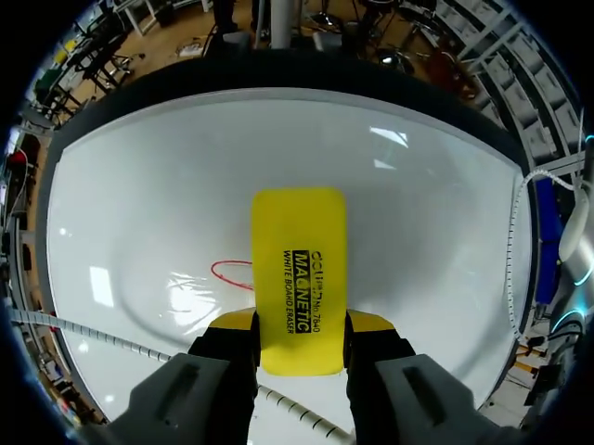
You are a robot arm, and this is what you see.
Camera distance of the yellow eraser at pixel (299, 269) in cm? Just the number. 8.8
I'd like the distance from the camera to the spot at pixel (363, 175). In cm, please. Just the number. 14.3
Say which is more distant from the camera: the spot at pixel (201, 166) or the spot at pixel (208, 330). spot at pixel (201, 166)
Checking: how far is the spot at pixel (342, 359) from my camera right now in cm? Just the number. 8.6
